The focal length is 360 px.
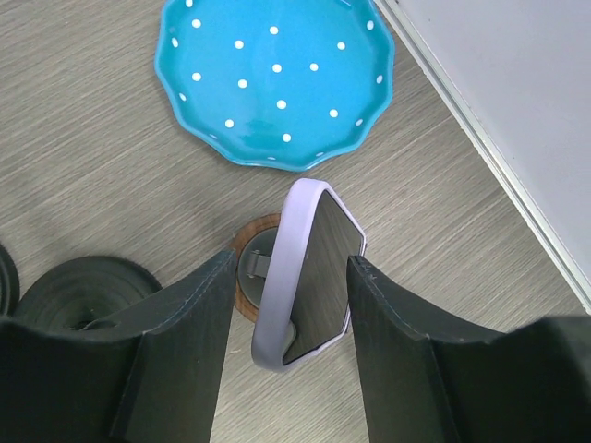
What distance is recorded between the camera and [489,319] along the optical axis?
0.317 meters

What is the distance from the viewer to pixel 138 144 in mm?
295

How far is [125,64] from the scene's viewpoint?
0.989 feet

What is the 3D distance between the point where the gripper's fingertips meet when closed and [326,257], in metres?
0.019

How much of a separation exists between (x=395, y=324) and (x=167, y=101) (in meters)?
0.285

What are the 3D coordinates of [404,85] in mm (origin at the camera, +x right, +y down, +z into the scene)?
(100, -126, 334)

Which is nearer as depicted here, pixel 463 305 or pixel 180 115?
pixel 180 115

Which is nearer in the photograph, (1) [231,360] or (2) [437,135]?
(1) [231,360]

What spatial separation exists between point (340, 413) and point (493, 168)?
0.257 meters

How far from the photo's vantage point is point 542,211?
1.225 feet

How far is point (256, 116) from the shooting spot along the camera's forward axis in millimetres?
301

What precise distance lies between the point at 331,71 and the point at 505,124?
0.600 feet

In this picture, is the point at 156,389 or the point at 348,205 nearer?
the point at 156,389

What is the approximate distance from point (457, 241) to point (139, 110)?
0.296m

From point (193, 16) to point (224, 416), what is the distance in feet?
1.070

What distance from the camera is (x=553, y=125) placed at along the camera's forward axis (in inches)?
12.27

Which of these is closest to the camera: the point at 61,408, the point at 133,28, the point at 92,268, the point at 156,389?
the point at 61,408

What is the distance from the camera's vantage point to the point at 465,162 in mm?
332

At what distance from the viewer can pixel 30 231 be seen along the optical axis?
0.905ft

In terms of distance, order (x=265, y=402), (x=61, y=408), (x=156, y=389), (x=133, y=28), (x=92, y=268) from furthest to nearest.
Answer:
1. (x=133, y=28)
2. (x=265, y=402)
3. (x=92, y=268)
4. (x=156, y=389)
5. (x=61, y=408)

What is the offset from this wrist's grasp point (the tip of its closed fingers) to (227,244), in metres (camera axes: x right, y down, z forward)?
(-0.054, 0.001, 0.145)

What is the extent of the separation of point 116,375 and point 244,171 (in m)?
0.256

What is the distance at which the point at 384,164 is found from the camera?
32.1 cm

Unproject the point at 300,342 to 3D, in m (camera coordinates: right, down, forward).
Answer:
(0.001, 0.050, 0.148)

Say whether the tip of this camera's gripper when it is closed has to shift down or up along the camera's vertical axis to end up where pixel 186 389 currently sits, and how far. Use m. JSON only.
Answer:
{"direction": "down", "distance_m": 0.024}

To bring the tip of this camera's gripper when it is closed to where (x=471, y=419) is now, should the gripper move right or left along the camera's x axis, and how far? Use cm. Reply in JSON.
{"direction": "right", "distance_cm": 2.9}

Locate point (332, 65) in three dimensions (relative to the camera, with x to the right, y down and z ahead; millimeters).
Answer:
(31, -137, 316)
